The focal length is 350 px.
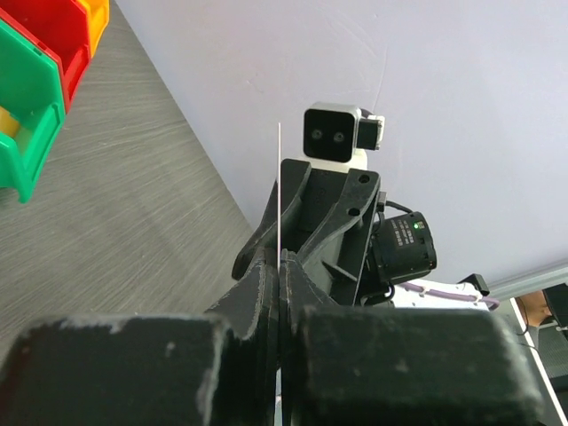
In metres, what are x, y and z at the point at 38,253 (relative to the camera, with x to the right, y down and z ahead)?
(-0.226, 0.035, 0.316)

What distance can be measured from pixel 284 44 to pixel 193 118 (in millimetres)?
227

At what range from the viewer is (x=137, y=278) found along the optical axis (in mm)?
404

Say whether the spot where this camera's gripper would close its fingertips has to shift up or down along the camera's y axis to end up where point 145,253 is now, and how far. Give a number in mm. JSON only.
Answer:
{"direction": "down", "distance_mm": 29}

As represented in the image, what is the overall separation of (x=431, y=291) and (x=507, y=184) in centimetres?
35.0

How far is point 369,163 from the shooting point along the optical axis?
666mm

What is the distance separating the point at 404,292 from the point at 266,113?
1.399 feet

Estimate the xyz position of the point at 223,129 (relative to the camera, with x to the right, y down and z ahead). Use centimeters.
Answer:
(-12.3, -17.1, 69.3)

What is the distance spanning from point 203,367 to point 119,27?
71.3 cm

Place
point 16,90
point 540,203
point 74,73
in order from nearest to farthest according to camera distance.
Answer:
point 16,90 < point 74,73 < point 540,203

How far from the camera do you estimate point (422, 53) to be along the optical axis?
584 mm

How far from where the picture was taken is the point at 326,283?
0.714ft

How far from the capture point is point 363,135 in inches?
10.76

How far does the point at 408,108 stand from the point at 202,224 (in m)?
0.413

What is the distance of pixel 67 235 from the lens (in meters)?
0.348

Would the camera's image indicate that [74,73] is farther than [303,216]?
Yes

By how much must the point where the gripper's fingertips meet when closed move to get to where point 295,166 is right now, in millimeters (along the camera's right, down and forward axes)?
(11, -54, 108)

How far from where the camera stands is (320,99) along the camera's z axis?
2.105ft

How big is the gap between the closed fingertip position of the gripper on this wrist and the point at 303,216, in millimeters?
103

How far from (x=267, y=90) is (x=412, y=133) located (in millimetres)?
279

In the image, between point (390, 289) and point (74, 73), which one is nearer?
point (390, 289)

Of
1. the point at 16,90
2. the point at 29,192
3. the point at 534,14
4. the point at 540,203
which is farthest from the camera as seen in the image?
the point at 540,203

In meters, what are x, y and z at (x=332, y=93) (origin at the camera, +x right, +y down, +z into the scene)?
(0.086, -0.221, 0.634)

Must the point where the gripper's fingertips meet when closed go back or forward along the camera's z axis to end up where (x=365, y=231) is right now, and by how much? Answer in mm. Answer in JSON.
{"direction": "forward", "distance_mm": 90}

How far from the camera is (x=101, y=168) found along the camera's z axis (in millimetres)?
426

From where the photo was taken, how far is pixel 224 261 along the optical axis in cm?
57.8

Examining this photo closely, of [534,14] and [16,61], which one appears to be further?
[534,14]
